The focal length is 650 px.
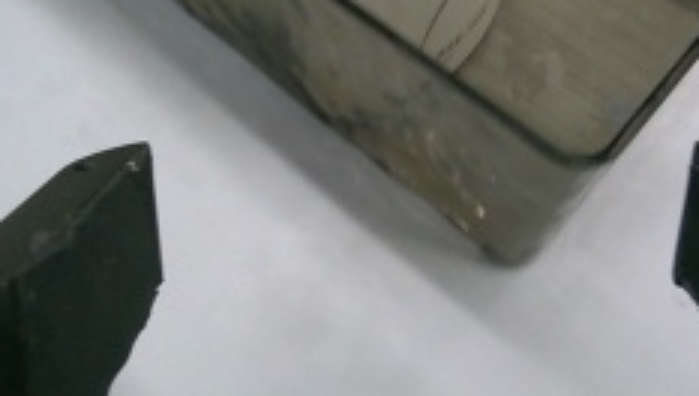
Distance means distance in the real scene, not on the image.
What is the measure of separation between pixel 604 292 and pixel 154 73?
17.9 cm

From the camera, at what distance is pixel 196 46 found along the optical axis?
0.831 feet

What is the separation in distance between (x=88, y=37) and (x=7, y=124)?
46 millimetres

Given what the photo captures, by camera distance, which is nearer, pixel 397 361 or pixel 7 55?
pixel 397 361

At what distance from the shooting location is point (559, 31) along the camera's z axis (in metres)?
0.251

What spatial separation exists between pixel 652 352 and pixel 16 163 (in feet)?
0.729

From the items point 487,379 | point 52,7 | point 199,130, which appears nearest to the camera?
point 487,379

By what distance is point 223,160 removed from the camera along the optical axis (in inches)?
9.15

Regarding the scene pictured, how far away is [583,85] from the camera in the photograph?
0.241 meters

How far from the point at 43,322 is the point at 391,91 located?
0.414 ft

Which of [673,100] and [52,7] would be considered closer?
[673,100]

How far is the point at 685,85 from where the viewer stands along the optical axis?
0.788 ft

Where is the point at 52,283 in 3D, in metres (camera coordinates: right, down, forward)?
(-0.031, 0.009, 0.070)

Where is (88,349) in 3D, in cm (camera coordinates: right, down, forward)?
(-3.0, 1.7, 7.7)

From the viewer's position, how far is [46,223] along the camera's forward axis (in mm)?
75

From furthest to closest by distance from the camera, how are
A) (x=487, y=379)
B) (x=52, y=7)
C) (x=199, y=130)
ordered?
(x=52, y=7) > (x=199, y=130) > (x=487, y=379)

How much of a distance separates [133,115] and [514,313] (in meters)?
0.151

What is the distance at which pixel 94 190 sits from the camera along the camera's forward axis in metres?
0.082

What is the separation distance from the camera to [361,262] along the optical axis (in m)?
0.216

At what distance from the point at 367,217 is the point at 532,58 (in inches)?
3.59

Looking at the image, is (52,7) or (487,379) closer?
(487,379)

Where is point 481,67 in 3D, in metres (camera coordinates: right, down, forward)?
(0.050, -0.050, 0.245)

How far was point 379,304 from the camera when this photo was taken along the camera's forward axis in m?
0.210
